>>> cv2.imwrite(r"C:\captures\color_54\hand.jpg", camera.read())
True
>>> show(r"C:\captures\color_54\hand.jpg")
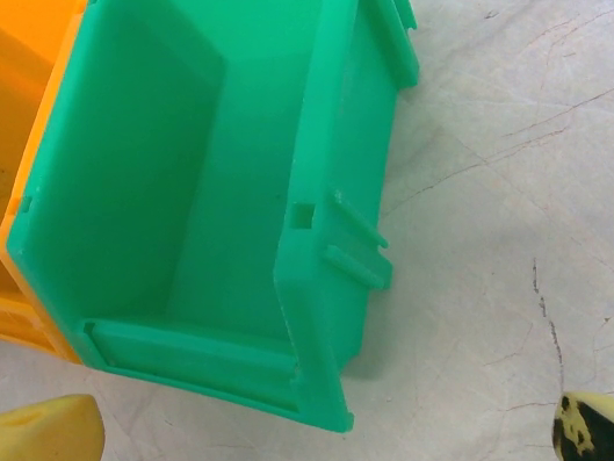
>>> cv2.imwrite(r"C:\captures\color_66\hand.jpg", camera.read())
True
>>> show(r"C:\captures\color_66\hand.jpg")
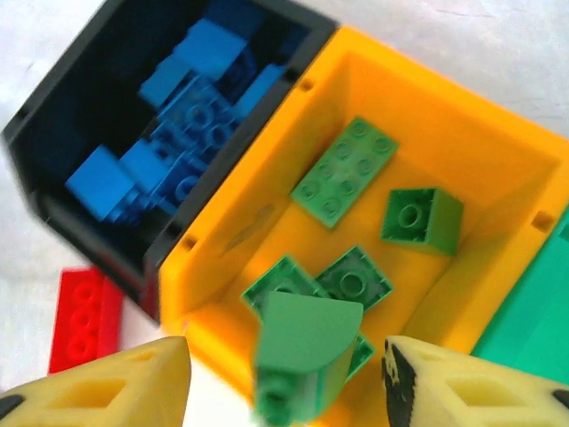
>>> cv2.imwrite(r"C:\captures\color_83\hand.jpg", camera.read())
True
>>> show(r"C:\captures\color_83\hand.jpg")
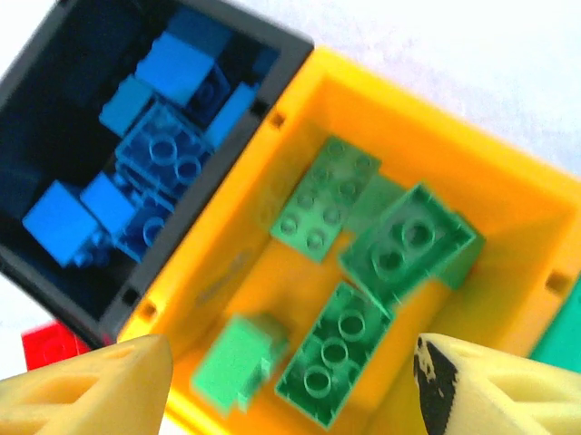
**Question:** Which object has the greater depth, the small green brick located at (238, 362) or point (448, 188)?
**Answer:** point (448, 188)

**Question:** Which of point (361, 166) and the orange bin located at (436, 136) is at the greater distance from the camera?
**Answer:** point (361, 166)

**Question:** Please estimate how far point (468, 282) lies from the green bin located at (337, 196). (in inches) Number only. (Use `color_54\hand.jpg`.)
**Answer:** 3.1

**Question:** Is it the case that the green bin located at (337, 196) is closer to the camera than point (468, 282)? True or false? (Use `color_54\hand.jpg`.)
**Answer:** true

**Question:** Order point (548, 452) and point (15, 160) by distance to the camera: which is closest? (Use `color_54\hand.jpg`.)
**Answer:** point (548, 452)

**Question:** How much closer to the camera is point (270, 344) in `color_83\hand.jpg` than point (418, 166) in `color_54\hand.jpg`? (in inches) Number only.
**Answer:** 1.9

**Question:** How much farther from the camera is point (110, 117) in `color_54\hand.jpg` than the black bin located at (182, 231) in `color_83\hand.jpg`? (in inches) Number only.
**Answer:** 2.0

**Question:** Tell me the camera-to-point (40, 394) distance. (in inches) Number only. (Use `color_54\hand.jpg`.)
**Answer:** 9.9

